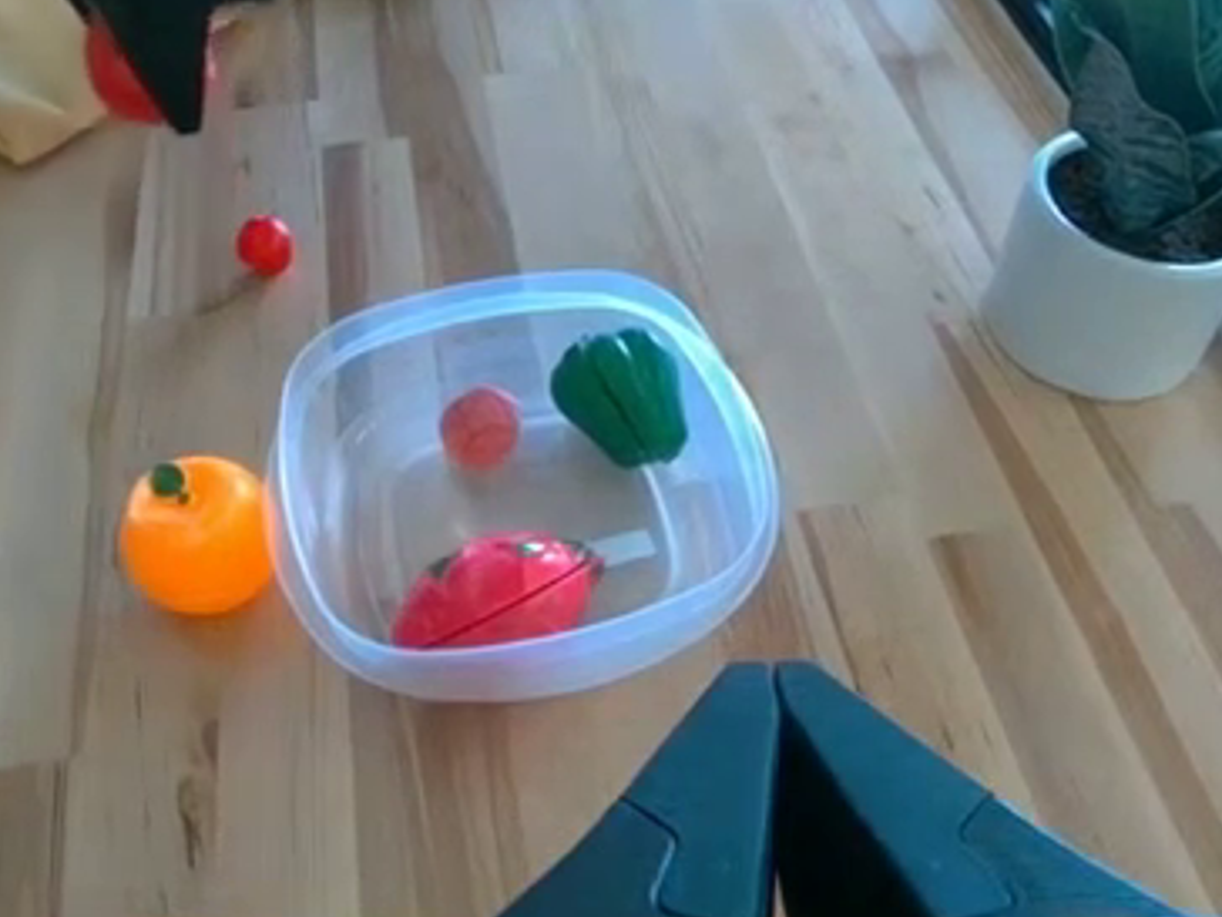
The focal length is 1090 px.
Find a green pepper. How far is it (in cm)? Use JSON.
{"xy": [616, 371], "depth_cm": 41.8}
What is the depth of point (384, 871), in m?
0.348
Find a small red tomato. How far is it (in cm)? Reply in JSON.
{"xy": [266, 236], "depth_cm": 49.2}
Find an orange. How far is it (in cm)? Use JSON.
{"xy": [193, 522], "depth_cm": 37.1}
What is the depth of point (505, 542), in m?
0.378
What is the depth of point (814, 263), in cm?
52.1
